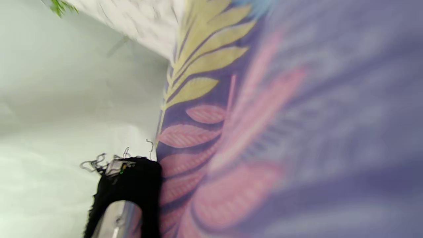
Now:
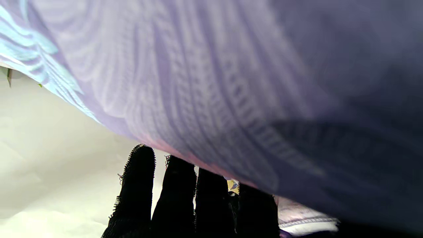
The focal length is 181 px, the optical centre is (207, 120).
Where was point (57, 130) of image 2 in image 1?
[37, 57]
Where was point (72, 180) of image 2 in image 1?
[52, 120]
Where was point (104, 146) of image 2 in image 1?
[93, 88]
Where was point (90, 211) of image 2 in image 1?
[70, 155]
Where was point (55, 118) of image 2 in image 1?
[34, 41]
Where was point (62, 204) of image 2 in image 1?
[38, 144]
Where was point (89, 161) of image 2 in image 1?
[74, 102]
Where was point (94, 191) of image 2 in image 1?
[77, 136]
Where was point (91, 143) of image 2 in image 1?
[77, 82]
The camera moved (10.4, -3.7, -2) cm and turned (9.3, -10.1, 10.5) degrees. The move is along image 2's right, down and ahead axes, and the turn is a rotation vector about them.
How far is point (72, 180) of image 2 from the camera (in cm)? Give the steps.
In image 1: (52, 120)
Lens distortion: small
Without the rotation = (52, 120) rotated by (-9.3, 10.1, -10.5) degrees = (102, 171)
Parallax in x = 102 - 72 = 30 px
Pixels from centre = 102 - 207 = -105 px
Depth = (focal length · move right - pixels from centre · move ahead) / parallax = (181 · 10.4 - (-105) · (-2)) / 30 = (1882.4 - 210) / 30 = 1672.4 / 30 = 55.7 cm
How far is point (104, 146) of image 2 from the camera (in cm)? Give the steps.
In image 1: (93, 88)
Lens distortion: small
Without the rotation = (93, 88) rotated by (-9.3, 10.1, -10.5) degrees = (133, 136)
Parallax in x = 133 - 104 = 29 px
Pixels from centre = 133 - 207 = -74 px
Depth = (focal length · move right - pixels from centre · move ahead) / parallax = (181 · 10.4 - (-74) · (-2)) / 29 = (1882.4 - 148) / 29 = 1734.4 / 29 = 59.8 cm
